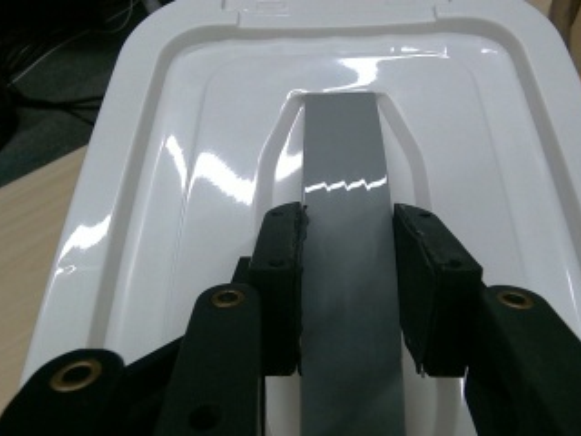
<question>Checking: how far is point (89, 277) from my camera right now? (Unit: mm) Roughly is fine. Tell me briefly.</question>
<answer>Around 99 mm.</answer>
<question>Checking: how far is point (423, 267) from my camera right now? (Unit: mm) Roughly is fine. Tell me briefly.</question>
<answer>Around 76 mm.</answer>
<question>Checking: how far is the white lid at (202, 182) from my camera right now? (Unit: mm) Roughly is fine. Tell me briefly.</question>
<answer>Around 118 mm.</answer>
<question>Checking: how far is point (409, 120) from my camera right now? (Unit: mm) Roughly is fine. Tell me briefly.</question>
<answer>Around 125 mm.</answer>
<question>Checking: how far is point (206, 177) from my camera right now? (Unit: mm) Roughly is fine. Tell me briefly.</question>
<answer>Around 119 mm.</answer>
